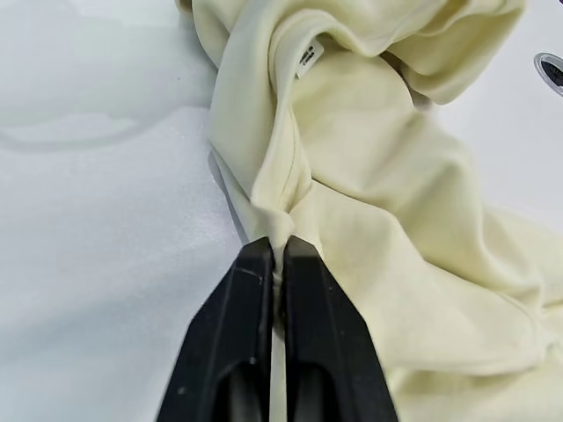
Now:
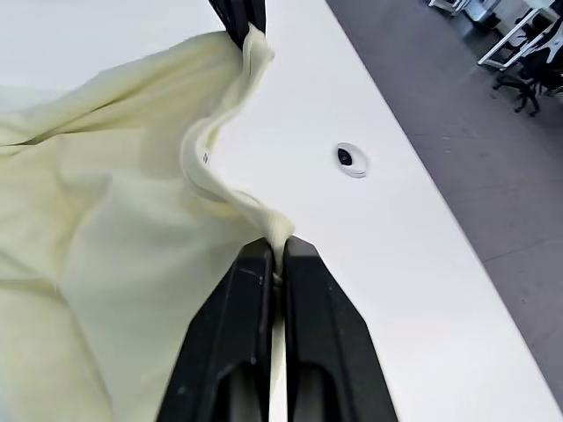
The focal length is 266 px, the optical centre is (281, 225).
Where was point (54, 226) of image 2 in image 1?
hidden
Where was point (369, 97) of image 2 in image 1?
out of view
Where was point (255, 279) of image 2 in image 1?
on the gripper
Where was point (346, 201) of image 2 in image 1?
out of view
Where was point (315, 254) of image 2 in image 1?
on the gripper
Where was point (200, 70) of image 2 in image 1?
out of view
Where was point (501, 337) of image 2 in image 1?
out of view
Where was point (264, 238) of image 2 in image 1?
on the gripper
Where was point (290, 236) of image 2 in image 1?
on the gripper
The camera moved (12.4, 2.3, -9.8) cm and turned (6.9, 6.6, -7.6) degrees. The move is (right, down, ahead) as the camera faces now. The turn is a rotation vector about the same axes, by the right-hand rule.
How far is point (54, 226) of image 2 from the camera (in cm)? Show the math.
Match in image 1: hidden, so can't triangulate
Estimated depth ≈ 18.1 cm
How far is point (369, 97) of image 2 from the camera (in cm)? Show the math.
Match in image 1: out of view, so can't triangulate
Estimated depth ≈ 46.0 cm
